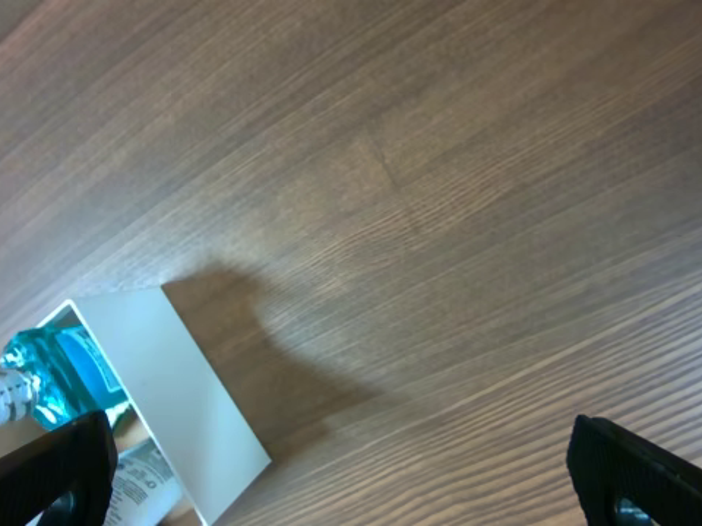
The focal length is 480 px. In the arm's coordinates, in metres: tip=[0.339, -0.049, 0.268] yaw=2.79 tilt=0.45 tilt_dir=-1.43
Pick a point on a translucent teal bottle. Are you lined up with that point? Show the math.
Translucent teal bottle: pixel (54, 380)
Spot straight below the gripper: (437, 295)
Error right in the picture ≈ -0.235 m
Error up in the picture ≈ -0.049 m
Picture right, in the arm's axes = (cos(yaw), sin(yaw)) = (cos(2.79), sin(2.79)) = (-0.939, 0.344)
Picture up, in the arm's axes = (-sin(yaw), cos(yaw)) = (-0.344, -0.939)
Move = error right × picture right + error up × picture up = -0.235 × (-0.939, 0.344) + (-0.049) × (-0.344, -0.939) = (0.238, -0.035) m
New position = tip + move = (0.339, -0.049) + (0.238, -0.035) = (0.577, -0.084) m
Length of the move = √(0.238² + (-0.035)²) = 0.241 m
Lined up (within 0.02 m)? 0.241 ≥ 0.02, so no
